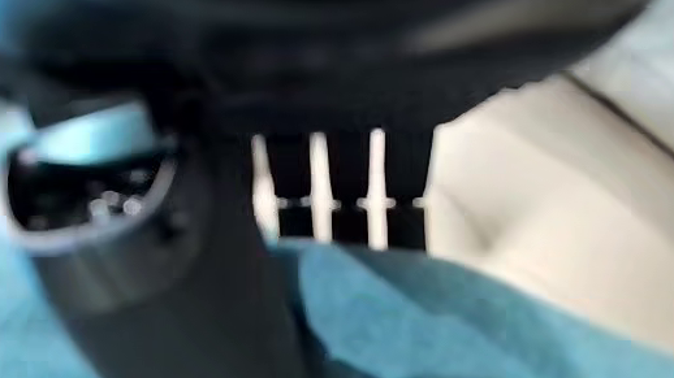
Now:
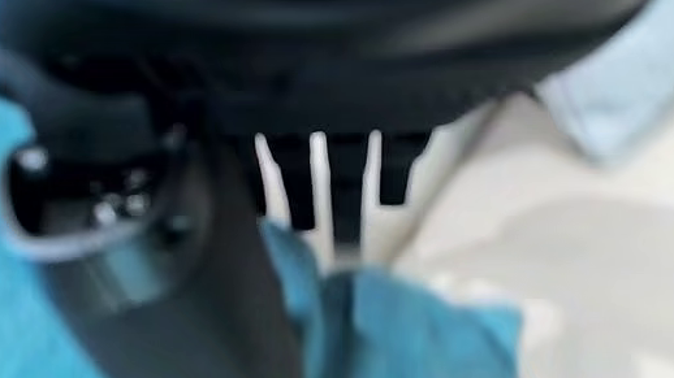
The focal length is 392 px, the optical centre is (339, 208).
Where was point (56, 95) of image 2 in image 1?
on the gripper
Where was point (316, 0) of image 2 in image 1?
on the gripper
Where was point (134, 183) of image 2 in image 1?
on the gripper
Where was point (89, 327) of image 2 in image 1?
on the gripper
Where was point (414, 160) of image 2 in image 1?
moved
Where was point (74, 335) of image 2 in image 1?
on the gripper
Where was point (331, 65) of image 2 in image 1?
on the gripper
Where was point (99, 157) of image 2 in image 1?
on the gripper
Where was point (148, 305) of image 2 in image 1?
on the gripper
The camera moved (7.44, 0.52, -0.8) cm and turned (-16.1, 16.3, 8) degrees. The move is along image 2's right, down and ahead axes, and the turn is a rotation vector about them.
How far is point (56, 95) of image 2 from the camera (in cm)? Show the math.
Same point in image 1: it moves with the camera, so can't triangulate
Estimated depth ≈ 5.4 cm
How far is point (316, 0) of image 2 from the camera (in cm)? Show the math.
Same point in image 1: it moves with the camera, so can't triangulate
Estimated depth ≈ 4.7 cm
